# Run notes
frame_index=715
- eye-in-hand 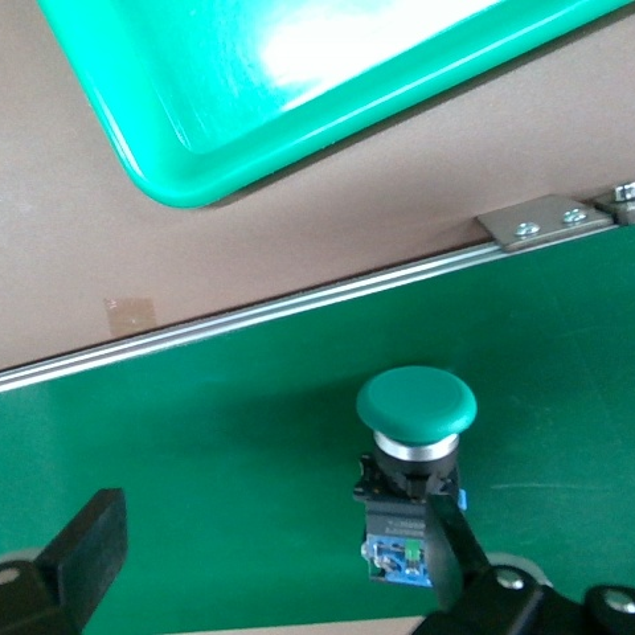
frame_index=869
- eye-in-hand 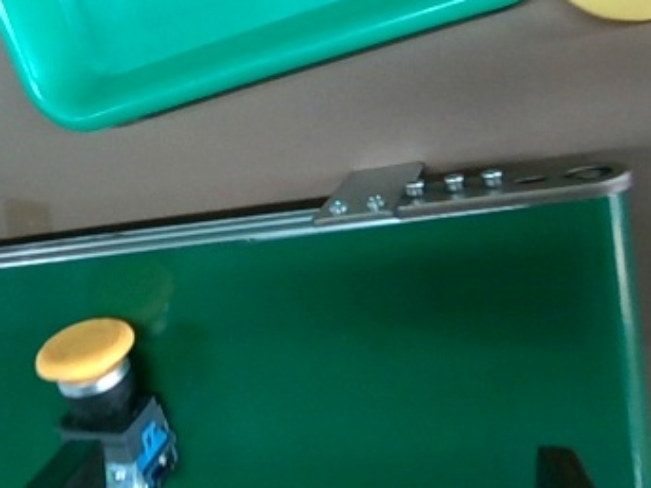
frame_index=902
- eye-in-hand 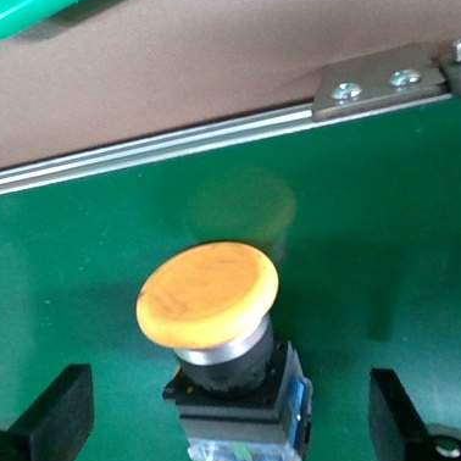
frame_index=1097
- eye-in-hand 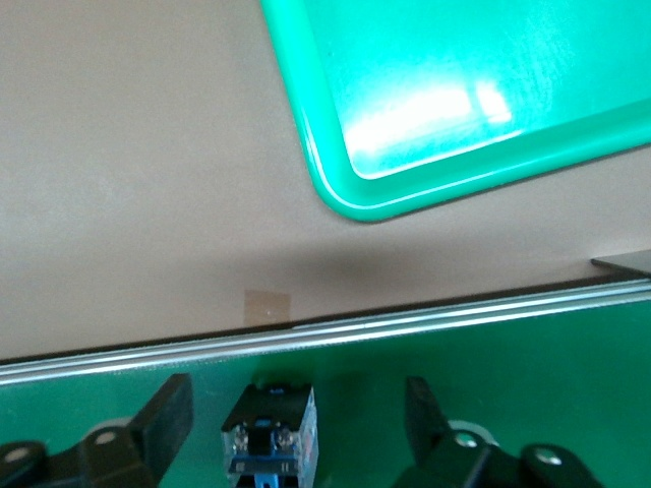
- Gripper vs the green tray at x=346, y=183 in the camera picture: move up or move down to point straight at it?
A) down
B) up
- B) up
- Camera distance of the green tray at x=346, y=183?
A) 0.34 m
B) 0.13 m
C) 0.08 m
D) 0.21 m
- D) 0.21 m
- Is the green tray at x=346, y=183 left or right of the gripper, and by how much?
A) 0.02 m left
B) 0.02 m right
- B) 0.02 m right
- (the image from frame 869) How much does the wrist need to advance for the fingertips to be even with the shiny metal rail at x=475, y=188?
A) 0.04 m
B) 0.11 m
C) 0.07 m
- B) 0.11 m
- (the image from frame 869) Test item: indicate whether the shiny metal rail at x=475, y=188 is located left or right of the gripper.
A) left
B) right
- B) right
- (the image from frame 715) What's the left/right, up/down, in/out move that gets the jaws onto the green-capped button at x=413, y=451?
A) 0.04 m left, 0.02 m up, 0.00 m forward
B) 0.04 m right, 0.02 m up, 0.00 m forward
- B) 0.04 m right, 0.02 m up, 0.00 m forward
